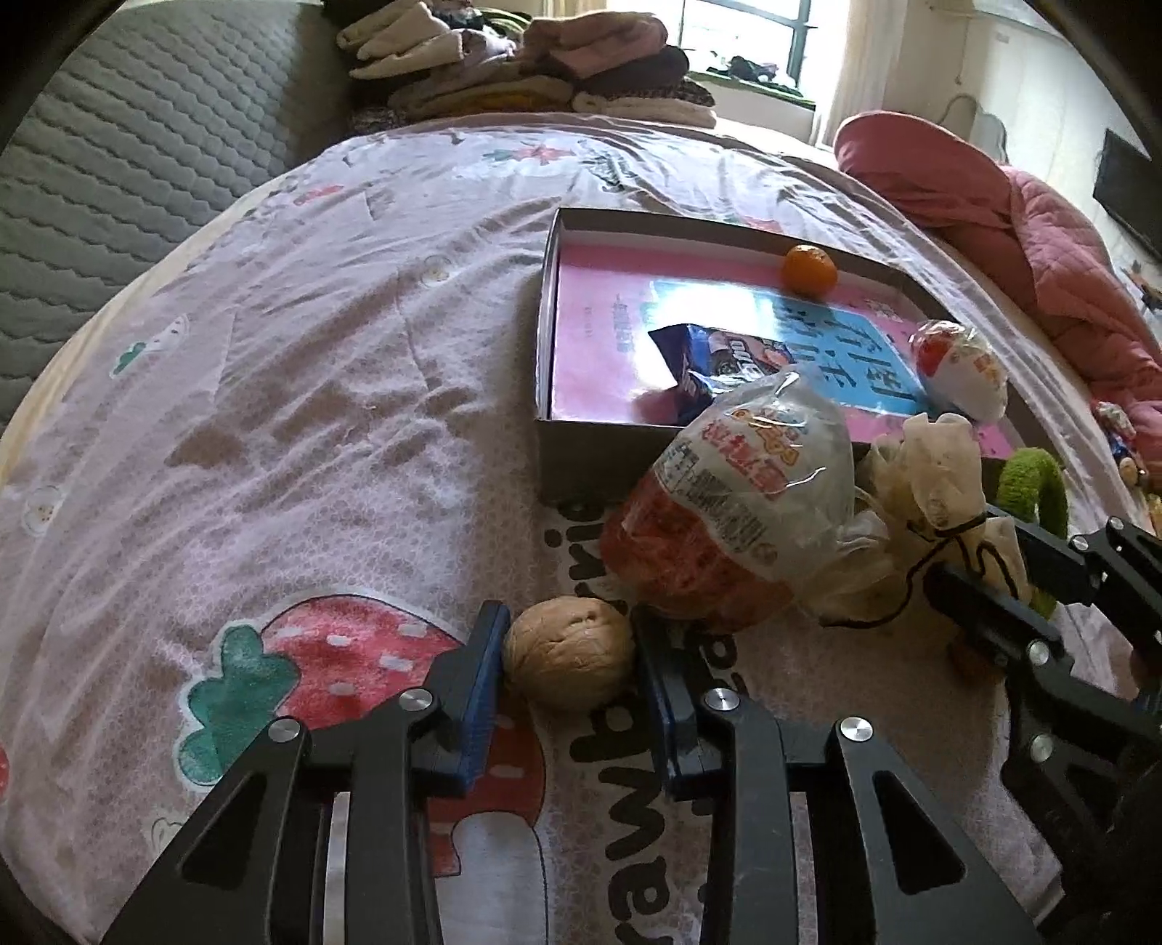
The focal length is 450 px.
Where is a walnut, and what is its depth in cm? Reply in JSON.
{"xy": [569, 660], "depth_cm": 9.5}
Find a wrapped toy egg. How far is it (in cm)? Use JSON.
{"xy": [740, 516], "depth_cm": 9.2}
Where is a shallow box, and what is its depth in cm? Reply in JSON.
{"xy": [573, 453], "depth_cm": 13.8}
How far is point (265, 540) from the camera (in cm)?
13.4
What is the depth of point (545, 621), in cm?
10.3
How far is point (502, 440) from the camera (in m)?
0.17
